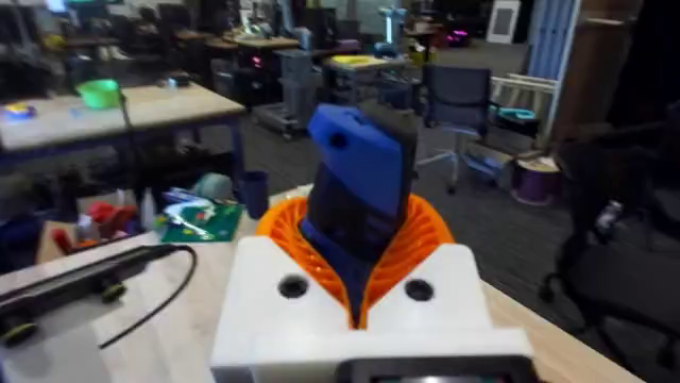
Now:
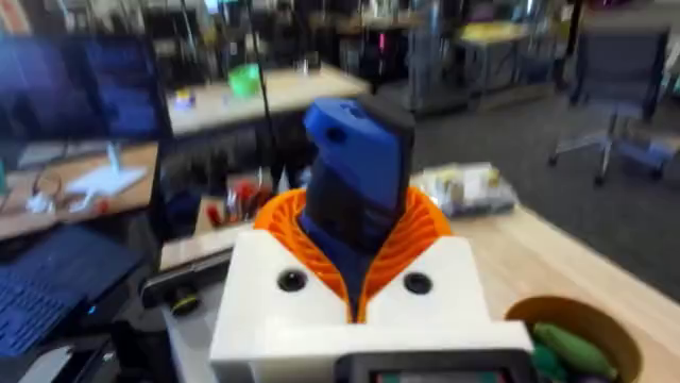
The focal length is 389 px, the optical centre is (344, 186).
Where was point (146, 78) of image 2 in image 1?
out of view
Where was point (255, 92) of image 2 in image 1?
[112, 104]
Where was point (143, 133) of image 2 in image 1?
out of view
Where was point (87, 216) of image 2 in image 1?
out of view
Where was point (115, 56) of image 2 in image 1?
out of view
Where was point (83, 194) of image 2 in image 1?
out of view
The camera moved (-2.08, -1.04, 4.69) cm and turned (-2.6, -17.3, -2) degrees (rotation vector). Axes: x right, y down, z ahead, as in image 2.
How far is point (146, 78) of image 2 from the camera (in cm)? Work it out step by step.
Same point in image 1: out of view, so can't triangulate
Estimated depth ≈ 107.3 cm
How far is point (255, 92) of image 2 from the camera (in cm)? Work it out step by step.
Same point in image 1: (112, 104)
Lens distortion: small
With the camera's turn undone = (112, 104) rotated by (2.6, 17.3, 2) degrees = (252, 91)
Shift in x = 252 - 255 = -3 px, too small to triangulate
Estimated depth ≈ 193.5 cm
